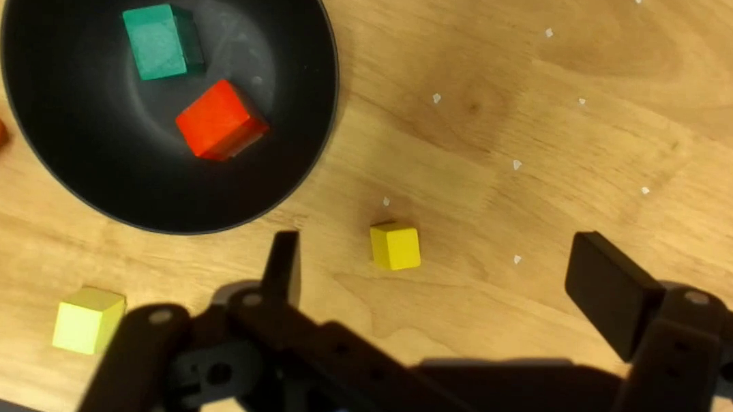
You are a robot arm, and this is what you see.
Q1. In the camera image, which way should you move to go from the small yellow block near <397, 245> toward the red block near <217, 123>, right or left?
A1. Left

Q2. Between the green block near <157, 41> and the small yellow block near <397, 245>, which has the larger pixel column number, counting from the image's left edge: the small yellow block near <397, 245> or the green block near <157, 41>?
A2. The small yellow block

Q3. Suppose the image is a map with north at the bottom. Is the red block near <217, 123> north of the small yellow block near <397, 245>?
A3. No

Q4. If you kept only the pixel columns with index below width / 2, would the red block near <217, 123> still be visible?
A4. Yes

Q5. If the green block near <157, 41> were shoved to the right across the picture, would it head toward the middle or the edge?
A5. The middle

